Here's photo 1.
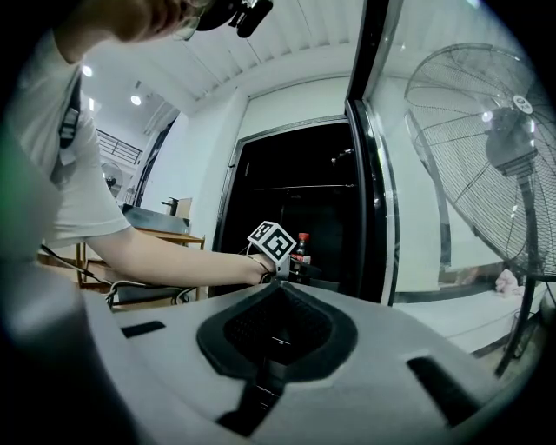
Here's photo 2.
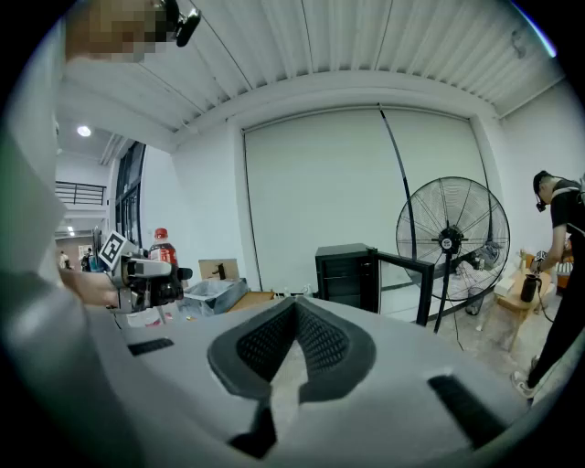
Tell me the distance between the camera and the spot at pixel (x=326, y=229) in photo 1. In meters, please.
roughly 0.522 m
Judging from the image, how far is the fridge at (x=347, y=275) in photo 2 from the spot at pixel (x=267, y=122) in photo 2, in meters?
roughly 1.938 m
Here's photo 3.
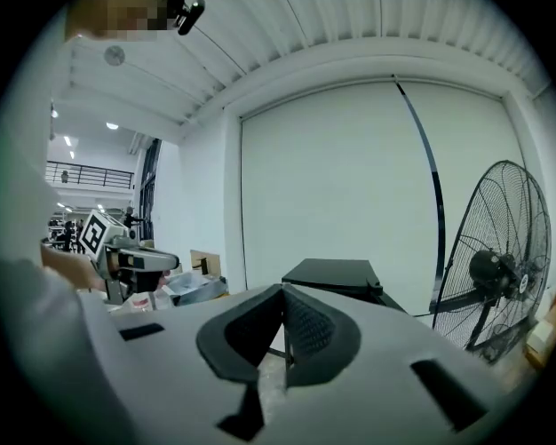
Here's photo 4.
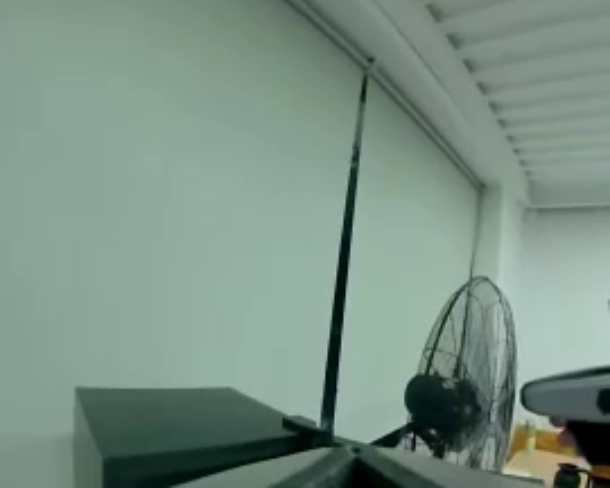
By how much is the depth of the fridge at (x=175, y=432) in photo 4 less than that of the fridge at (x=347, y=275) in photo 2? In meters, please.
0.428 m
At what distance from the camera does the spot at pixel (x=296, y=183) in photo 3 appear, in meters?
roughly 1.132 m
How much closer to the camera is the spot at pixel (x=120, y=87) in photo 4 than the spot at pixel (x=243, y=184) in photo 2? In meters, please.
0.585 m
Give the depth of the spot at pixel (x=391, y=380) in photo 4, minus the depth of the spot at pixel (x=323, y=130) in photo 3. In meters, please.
0.768 m
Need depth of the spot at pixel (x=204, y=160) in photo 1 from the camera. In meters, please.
roughly 1.139 m
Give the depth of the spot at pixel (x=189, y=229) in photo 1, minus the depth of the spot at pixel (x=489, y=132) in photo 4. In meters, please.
-1.483 m
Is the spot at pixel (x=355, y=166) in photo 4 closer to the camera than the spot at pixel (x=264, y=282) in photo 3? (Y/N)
N
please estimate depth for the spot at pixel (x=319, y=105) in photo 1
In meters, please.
roughly 0.998 m
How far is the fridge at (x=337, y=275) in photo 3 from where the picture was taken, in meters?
roughly 0.504 m
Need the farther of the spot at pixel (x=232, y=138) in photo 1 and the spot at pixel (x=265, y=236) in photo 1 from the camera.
the spot at pixel (x=232, y=138) in photo 1
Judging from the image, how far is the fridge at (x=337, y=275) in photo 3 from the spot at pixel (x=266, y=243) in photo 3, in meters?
roughly 0.841 m
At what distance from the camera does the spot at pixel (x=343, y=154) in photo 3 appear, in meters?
roughly 0.950 m
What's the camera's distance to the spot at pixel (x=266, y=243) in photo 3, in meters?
roughly 1.267 m
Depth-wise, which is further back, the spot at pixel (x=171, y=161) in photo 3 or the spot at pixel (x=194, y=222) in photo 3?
the spot at pixel (x=171, y=161) in photo 3
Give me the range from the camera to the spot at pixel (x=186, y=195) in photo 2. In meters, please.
roughly 1.547 m
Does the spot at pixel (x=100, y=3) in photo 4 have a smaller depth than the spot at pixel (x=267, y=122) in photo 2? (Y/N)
Y
